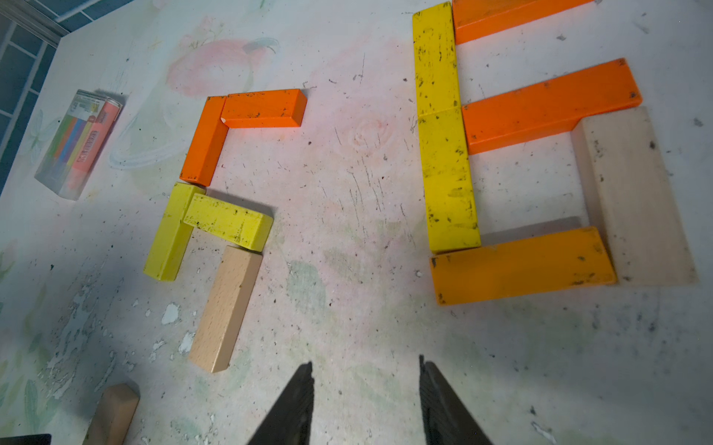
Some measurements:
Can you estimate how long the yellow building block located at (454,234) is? 9.0 centimeters
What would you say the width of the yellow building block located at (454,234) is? 2.9 centimeters
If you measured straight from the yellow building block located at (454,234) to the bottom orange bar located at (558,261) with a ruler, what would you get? 5.3 centimeters
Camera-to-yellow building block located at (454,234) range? 15.3 centimeters
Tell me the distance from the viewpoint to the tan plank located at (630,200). 12.9 centimeters
